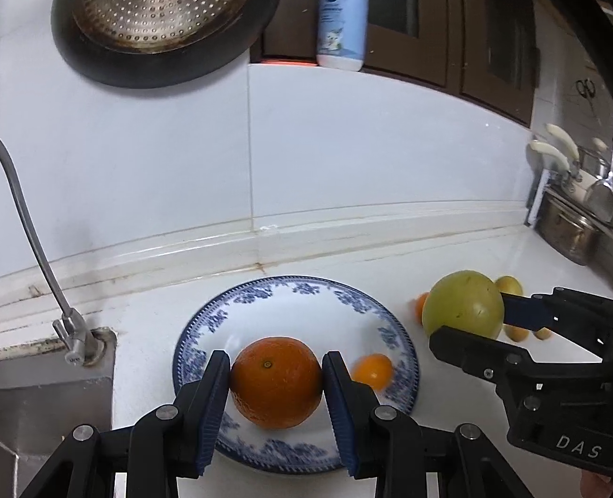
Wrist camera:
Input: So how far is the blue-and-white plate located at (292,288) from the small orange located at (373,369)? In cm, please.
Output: about 13.4 centimetres
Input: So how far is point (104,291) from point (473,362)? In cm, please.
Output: about 36.4 centimetres
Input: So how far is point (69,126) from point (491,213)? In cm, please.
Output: about 69.4 centimetres
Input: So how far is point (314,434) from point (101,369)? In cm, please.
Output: about 21.6 centimetres
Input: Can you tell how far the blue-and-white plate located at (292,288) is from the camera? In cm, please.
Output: about 31.4 centimetres
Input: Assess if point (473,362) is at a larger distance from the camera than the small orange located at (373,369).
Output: no
